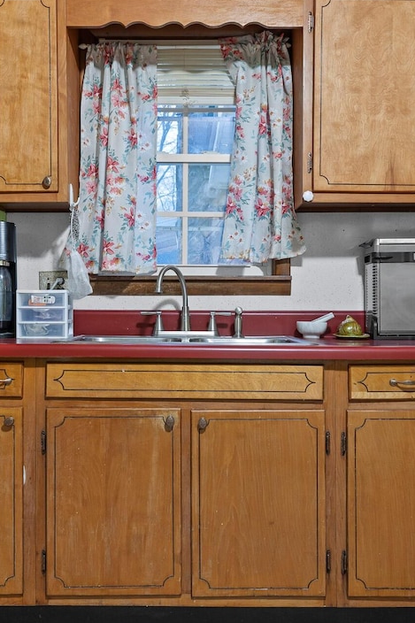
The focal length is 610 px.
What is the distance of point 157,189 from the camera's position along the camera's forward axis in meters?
2.70

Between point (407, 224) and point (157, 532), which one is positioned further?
point (407, 224)

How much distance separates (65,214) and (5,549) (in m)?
1.39

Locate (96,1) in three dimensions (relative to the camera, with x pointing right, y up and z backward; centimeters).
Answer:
(-42, 118, -228)

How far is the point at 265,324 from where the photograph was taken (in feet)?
8.65

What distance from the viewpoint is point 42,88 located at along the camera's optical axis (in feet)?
7.47

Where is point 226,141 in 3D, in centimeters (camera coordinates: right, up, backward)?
(8, 77, -275)

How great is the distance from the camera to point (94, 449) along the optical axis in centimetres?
200

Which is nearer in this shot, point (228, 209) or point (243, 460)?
point (243, 460)

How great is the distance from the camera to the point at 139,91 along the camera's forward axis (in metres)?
2.61

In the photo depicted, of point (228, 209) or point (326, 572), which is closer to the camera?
point (326, 572)

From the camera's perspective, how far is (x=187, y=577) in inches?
79.4

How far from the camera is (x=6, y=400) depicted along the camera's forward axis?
2.02m

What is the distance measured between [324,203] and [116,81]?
1027 mm

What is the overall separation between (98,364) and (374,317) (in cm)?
117

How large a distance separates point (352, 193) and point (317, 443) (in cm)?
97

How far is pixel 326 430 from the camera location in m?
2.03

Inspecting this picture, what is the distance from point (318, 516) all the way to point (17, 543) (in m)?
1.00

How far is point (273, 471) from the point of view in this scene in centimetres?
201

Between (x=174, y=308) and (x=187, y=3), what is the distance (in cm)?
121

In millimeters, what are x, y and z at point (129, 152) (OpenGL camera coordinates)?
(-334, 682, -2586)
